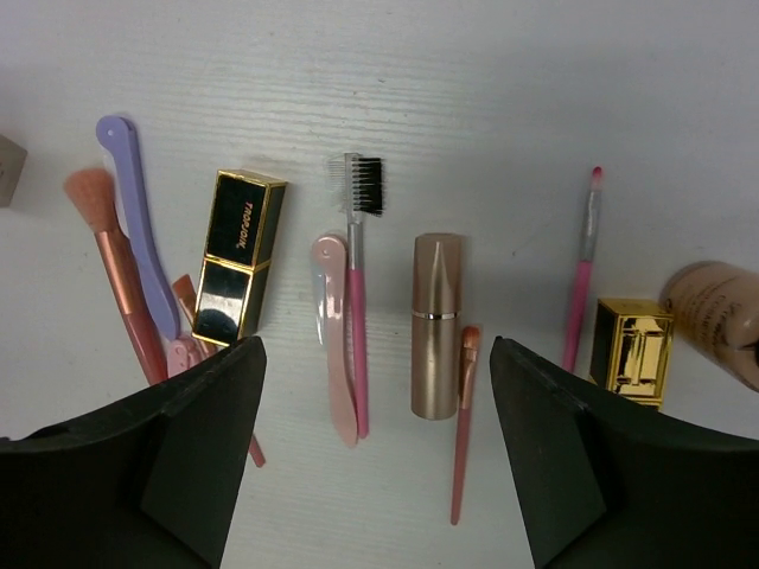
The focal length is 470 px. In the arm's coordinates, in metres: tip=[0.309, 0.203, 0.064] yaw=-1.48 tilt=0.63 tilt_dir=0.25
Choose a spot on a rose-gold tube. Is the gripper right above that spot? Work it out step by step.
Rose-gold tube: at (435, 307)
Spot straight below the gripper: (393, 295)
Error right in the image ≈ 0.018 m
Error up in the image ≈ 0.000 m
Image right, in the arm's axes = (cos(yaw), sin(yaw)) = (cos(-1.48), sin(-1.48)) = (0.091, -0.996)
Image up, in the arm's axes = (-sin(yaw), cos(yaw)) = (0.996, 0.091)
Move = error right × image right + error up × image up = 0.018 × (0.091, -0.996) + 0.000 × (0.996, 0.091) = (0.002, -0.018) m
New position = tip + move = (0.309, 0.203) + (0.002, -0.018) = (0.311, 0.185) m
Length of the move = √(0.002² + (-0.018)²) = 0.018 m
Lined up (within 0.02 m)? 0.018 < 0.02, so yes
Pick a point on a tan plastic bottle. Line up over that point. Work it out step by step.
Tan plastic bottle: at (713, 295)
Spot straight below the gripper: (393, 295)
Error right in the image ≈ 0.117 m
Error up in the image ≈ 0.011 m
Image right, in the arm's axes = (cos(yaw), sin(yaw)) = (cos(-1.48), sin(-1.48)) = (0.091, -0.996)
Image up, in the arm's axes = (-sin(yaw), cos(yaw)) = (0.996, 0.091)
Move = error right × image right + error up × image up = 0.117 × (0.091, -0.996) + 0.011 × (0.996, 0.091) = (0.022, -0.116) m
New position = tip + move = (0.309, 0.203) + (0.022, -0.116) = (0.331, 0.087) m
Length of the move = √(0.022² + (-0.116)²) = 0.118 m
Lined up to begin with (within 0.02 m)? 0.118 ≥ 0.02, so no
